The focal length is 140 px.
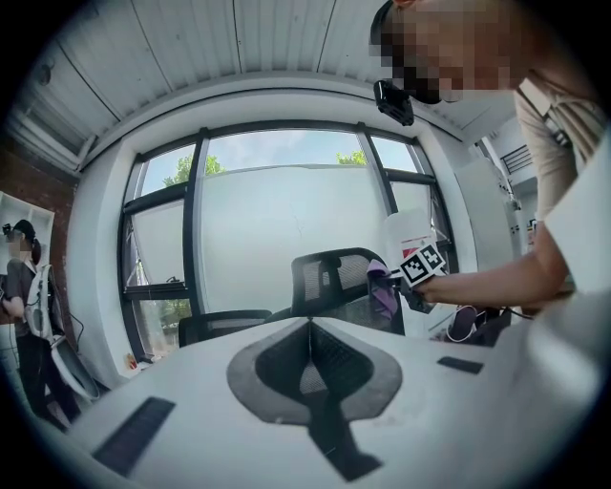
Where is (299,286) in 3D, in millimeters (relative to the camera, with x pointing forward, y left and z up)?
(401, 23, -117)

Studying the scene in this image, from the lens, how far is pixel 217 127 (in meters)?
1.081

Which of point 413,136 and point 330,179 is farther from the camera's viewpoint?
point 413,136

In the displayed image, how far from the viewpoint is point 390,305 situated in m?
0.404

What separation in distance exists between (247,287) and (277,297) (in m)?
0.238

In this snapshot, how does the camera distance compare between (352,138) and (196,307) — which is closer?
(196,307)

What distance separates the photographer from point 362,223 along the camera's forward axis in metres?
1.224

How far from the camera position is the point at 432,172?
1390 millimetres

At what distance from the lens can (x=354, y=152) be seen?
4.404 ft

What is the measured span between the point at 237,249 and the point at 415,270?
110.2cm

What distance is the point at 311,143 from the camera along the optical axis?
4.211 feet

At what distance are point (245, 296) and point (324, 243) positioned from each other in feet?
2.437

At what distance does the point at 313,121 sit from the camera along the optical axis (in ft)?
4.123

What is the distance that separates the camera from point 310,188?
1.189m

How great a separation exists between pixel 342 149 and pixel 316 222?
87.6 centimetres

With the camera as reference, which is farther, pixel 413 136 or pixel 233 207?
pixel 413 136

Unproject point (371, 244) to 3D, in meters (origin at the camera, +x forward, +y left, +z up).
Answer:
(1.216, -0.570, 0.007)

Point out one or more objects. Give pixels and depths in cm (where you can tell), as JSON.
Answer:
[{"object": "cloth", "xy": [385, 291], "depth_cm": 40.5}, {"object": "chair", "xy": [329, 278], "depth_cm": 46.2}, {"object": "person", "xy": [24, 286]}]
